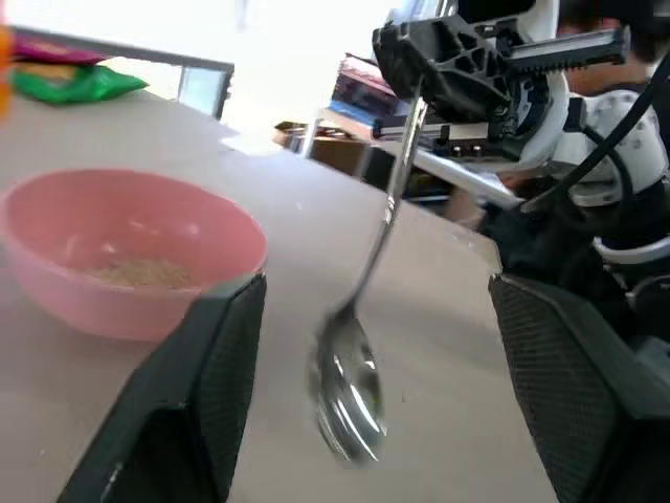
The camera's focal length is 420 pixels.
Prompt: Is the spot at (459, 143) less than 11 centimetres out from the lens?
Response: no

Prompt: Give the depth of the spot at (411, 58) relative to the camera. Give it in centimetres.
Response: 13.7 centimetres

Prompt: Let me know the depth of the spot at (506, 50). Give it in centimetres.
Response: 17.4 centimetres

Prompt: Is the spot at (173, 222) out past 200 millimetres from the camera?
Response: yes

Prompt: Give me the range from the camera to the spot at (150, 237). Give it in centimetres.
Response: 28.7 centimetres

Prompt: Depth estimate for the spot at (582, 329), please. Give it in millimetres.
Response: 68 millimetres

